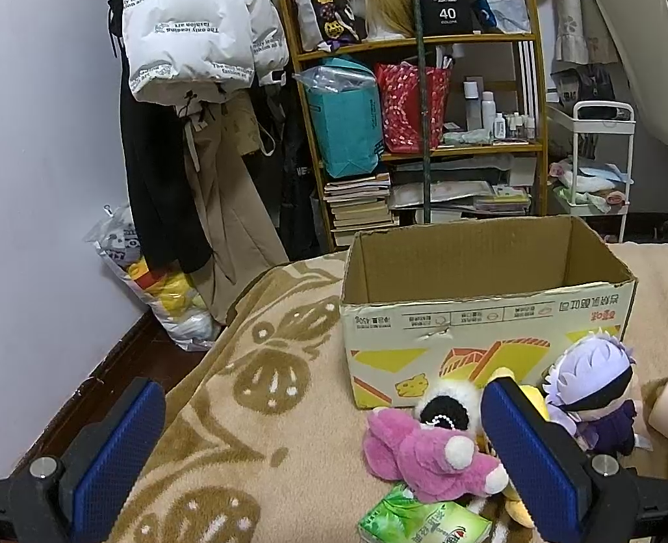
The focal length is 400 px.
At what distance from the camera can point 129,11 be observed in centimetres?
62.3

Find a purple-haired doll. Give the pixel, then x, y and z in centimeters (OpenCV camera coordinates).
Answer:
[593, 388], at (19.5, 8.8, 24.6)

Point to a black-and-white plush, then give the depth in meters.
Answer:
(450,404), 0.287 meters

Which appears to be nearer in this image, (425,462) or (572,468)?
(572,468)

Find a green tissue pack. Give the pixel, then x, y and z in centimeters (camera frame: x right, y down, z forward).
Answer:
(424, 534), at (5.8, 16.6, 21.0)

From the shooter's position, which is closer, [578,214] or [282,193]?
[578,214]

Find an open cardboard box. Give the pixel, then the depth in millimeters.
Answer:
(486, 300), 274 millimeters

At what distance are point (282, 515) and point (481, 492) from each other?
0.505 feet

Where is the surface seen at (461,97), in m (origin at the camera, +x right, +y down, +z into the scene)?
(0.403, -0.546, 1.135)

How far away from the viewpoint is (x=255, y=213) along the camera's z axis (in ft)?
3.664

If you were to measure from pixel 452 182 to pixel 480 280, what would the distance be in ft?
2.653

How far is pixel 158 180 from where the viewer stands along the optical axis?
918 mm

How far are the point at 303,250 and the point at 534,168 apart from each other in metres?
0.782

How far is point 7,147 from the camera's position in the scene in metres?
0.721

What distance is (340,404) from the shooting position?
36.7 cm

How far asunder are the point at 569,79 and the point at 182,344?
1388mm

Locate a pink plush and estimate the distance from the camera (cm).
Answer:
(421, 456), 22.5 cm

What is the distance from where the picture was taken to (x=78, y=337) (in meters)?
0.966

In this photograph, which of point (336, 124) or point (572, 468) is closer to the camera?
point (572, 468)

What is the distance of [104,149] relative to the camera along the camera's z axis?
102.2 centimetres

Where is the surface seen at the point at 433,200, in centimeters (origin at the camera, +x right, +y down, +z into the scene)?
(29.5, -20.8, 114.8)

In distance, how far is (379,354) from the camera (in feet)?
1.006

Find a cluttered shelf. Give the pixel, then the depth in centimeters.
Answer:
(421, 118), 102.1 centimeters
